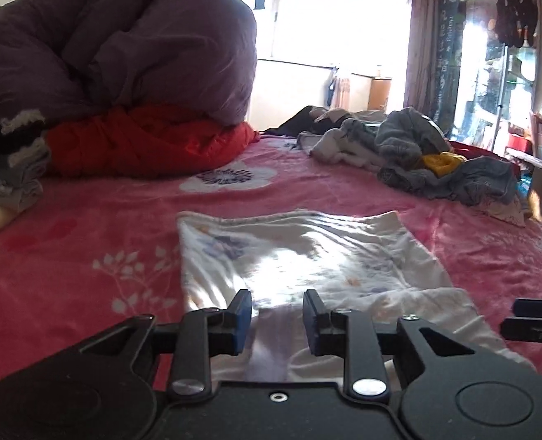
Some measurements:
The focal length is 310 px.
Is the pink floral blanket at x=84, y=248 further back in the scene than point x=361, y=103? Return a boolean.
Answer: false
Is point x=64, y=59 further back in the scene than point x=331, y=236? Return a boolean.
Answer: true
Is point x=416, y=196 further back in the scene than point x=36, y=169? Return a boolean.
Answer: true
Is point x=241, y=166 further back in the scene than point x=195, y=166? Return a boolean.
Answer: true
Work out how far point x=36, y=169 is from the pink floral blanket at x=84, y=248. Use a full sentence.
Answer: The segment joining point x=36, y=169 and the pink floral blanket at x=84, y=248 has a length of 7.7 inches.
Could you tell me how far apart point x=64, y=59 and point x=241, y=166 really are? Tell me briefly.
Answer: Between point x=64, y=59 and point x=241, y=166, the distance is 21.7 inches.
